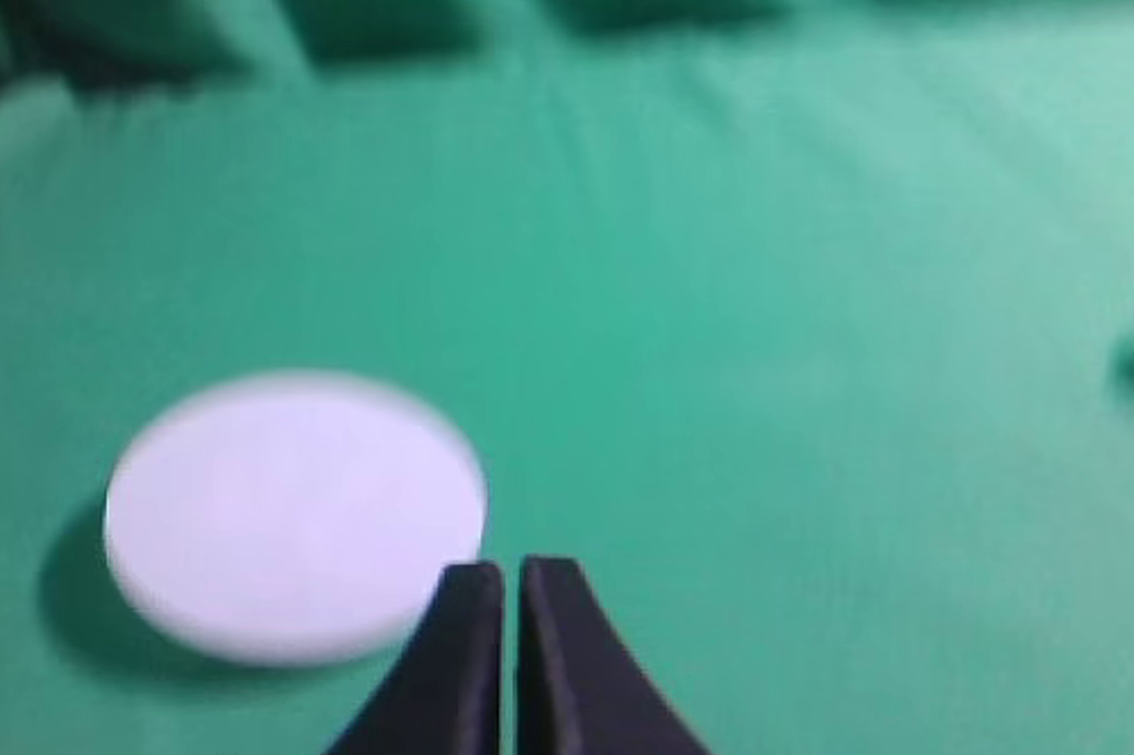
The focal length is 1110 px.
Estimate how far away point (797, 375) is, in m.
0.413
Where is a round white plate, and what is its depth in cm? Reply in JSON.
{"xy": [291, 513], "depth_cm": 35.1}
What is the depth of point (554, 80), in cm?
67.2
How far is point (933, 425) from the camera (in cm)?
38.6
